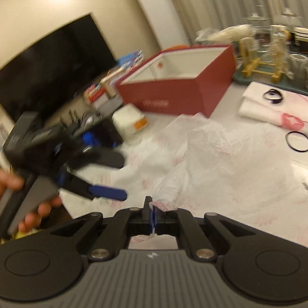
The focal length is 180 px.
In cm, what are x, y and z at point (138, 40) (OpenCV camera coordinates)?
(-19.2, -140.7, 186.4)

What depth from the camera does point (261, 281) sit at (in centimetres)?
3.7

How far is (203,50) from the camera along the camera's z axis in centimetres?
55.5

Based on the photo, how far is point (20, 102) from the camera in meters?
1.13

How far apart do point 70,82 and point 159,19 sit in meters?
1.25

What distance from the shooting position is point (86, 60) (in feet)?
4.85

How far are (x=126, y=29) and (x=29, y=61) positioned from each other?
3.905 ft

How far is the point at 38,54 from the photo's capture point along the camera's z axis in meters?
1.12

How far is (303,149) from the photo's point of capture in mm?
259

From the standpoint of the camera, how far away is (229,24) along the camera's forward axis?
1.51 m

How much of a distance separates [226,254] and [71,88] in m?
1.74

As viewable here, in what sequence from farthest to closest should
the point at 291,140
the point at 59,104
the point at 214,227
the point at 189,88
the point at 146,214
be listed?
the point at 59,104
the point at 189,88
the point at 291,140
the point at 146,214
the point at 214,227

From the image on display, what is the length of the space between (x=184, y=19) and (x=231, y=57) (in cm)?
191.6

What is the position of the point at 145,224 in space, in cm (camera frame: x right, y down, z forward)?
(-0.4, 3.8, 9.1)

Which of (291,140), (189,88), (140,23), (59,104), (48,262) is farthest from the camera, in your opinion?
(140,23)

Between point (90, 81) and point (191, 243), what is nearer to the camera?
point (191, 243)

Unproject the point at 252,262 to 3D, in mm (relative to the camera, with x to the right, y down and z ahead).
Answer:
(35, 37, 46)

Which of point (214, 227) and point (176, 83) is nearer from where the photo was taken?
point (214, 227)

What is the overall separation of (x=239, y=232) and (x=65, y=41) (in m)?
1.83

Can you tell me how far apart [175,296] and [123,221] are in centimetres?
5.0

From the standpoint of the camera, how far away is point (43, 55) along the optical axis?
1.15m

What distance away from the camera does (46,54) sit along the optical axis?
1.17 meters

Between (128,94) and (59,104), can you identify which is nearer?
(128,94)
